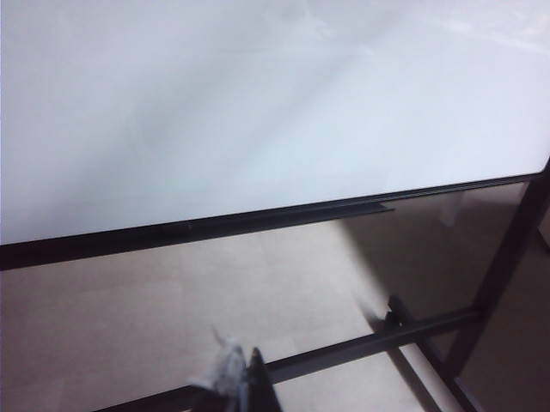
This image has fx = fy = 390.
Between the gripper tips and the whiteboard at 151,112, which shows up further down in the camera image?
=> the gripper tips
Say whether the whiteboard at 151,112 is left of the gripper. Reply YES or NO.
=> YES
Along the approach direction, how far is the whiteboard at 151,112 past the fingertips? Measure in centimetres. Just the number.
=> 32.1
